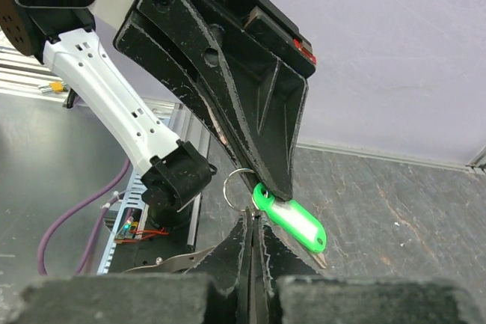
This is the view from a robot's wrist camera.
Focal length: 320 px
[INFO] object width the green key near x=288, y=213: 1.6 centimeters.
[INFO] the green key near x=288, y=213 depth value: 16.8 centimeters.
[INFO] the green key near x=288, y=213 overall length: 4.7 centimeters.
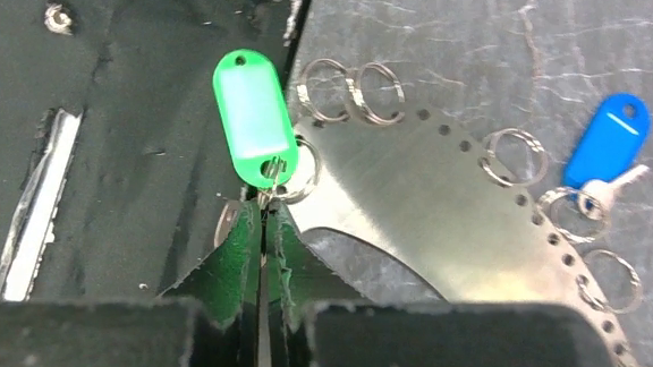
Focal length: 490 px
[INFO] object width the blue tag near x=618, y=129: 2.3 centimeters.
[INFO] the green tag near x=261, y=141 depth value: 14.2 centimeters.
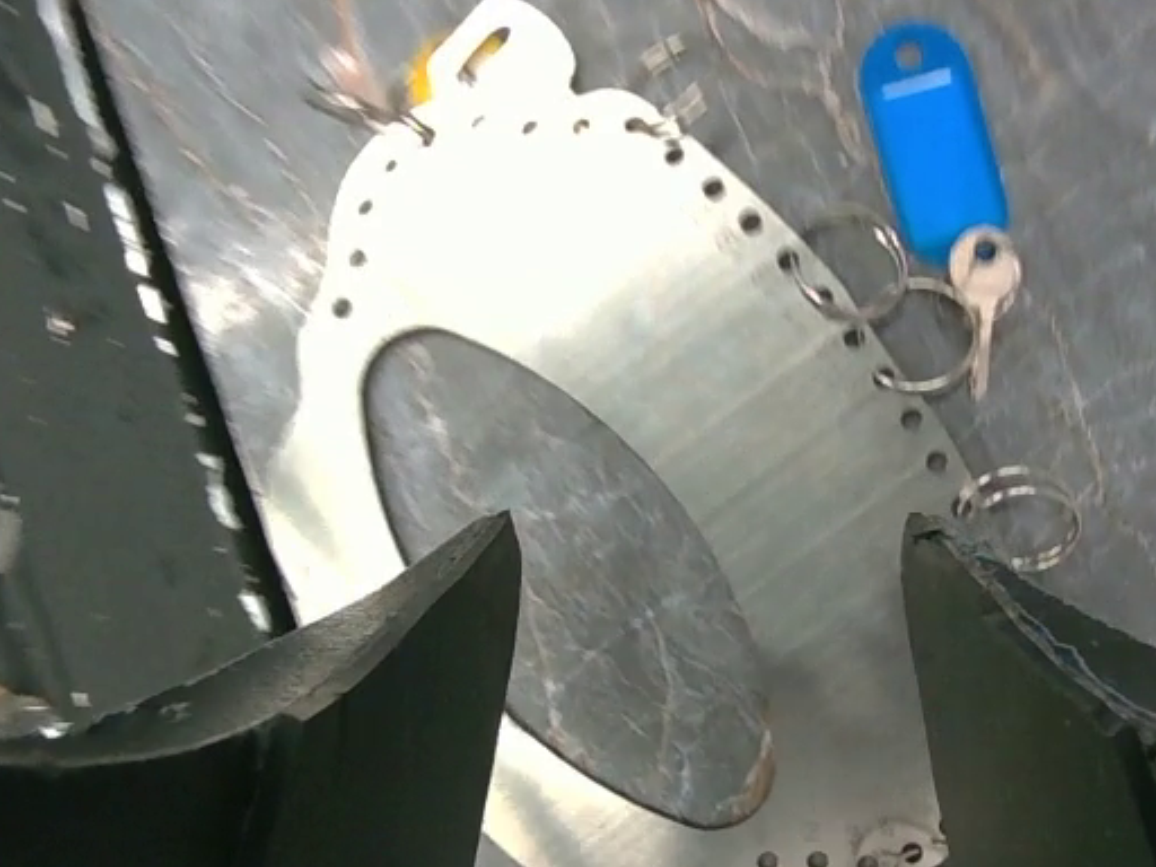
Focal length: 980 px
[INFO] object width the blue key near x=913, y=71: 2.2 centimeters.
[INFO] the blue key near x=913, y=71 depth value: 19.1 centimeters.
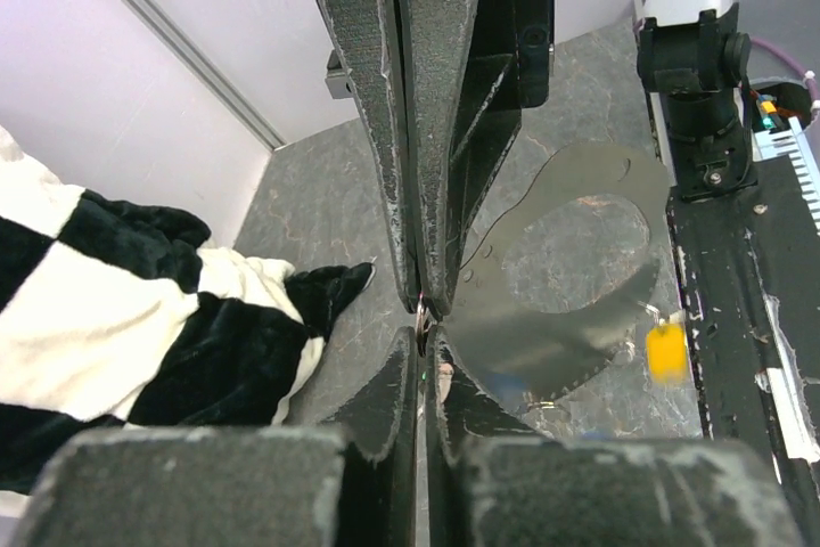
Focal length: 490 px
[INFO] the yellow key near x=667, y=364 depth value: 43.0 centimeters.
